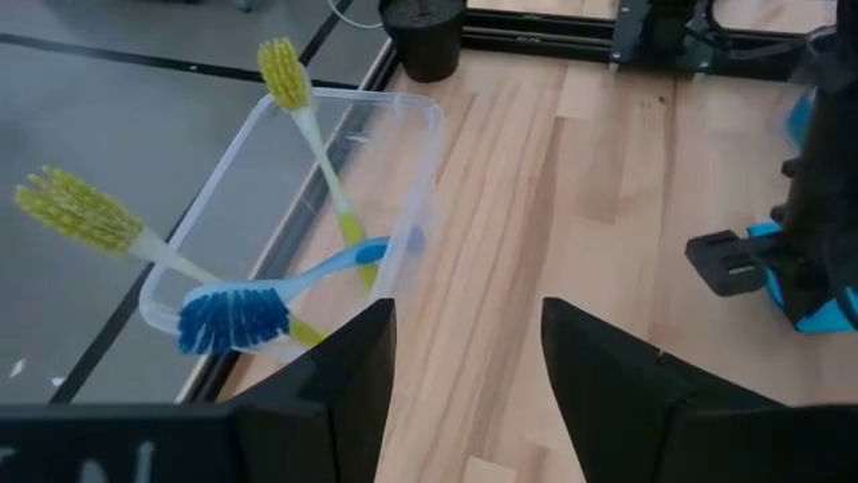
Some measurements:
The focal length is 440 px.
- In this image, which way should the gripper move vertically to get farther from the yellow-green dish brush at column 284, row 74? Answer up or down.
= down
- The blue brush at column 233, row 315 right of jaws?
= no
- Should the yellow-green dish brush at column 284, row 74 be moved right or left so that it lands in the horizontal middle of the photo?
= right
- Looking at this image, if the gripper moves 0.35 m forward, will the fingertips travel beyond the blue brush at column 233, row 315?
= yes
- Judging by the image, which way, down or up, should the blue brush at column 233, row 315 go to reach the yellow-green dish brush at column 284, row 74?
= up
